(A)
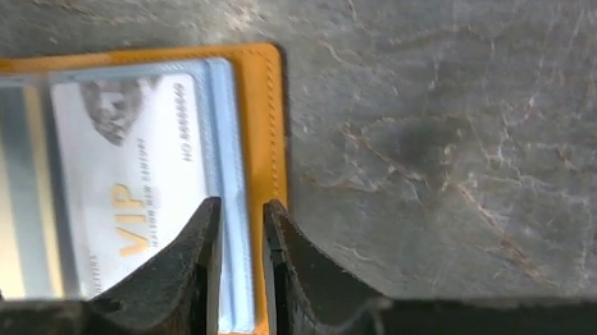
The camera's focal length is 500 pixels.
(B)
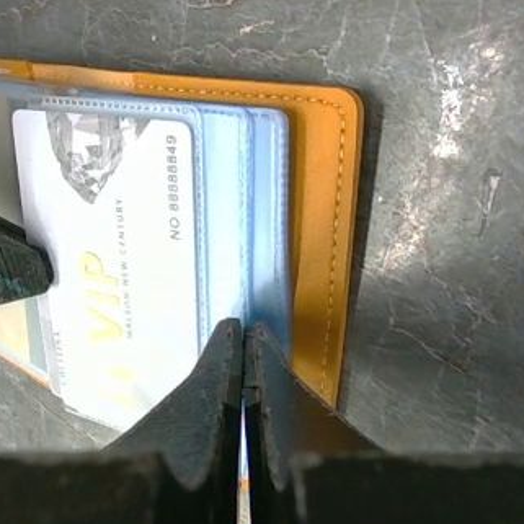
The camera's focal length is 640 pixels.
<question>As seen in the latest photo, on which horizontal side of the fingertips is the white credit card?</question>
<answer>left</answer>
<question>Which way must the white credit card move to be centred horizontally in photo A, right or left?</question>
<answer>right</answer>
